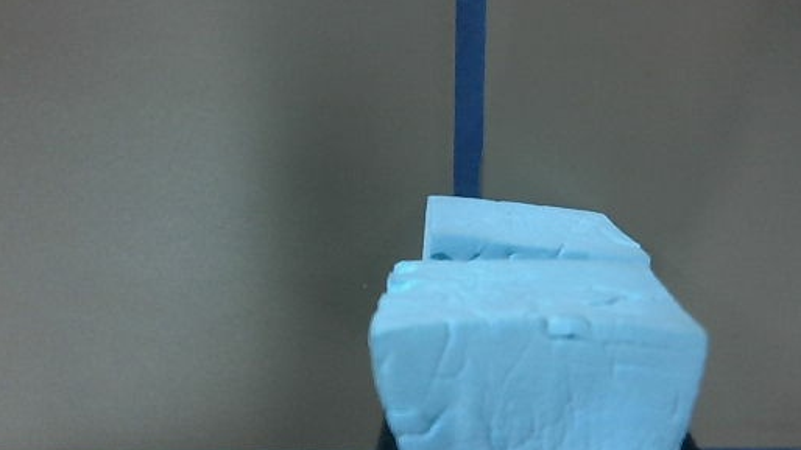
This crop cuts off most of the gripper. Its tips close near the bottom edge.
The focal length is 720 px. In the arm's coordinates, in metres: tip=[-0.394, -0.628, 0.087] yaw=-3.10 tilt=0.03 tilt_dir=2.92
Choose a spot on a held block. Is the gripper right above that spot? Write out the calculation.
Held block: pixel (538, 405)
Where the gripper would land: (527, 442)
Error right in the image ≈ 0.001 m
Error up in the image ≈ 0.015 m
Image right, in the arm's axes = (cos(yaw), sin(yaw)) = (cos(-3.10), sin(-3.10)) = (-0.999, -0.042)
Image up, in the arm's axes = (-sin(yaw), cos(yaw)) = (0.042, -0.999)
Move = error right × image right + error up × image up = 0.001 × (-0.999, -0.042) + 0.015 × (0.042, -0.999) = (0.000, -0.015) m
New position = tip + move = (-0.394, -0.628) + (0.000, -0.015) = (-0.394, -0.643) m
Length of the move = √(0.000² + (-0.015)²) = 0.015 m
Lined up (within 0.02 m)? 0.015 < 0.02, so yes
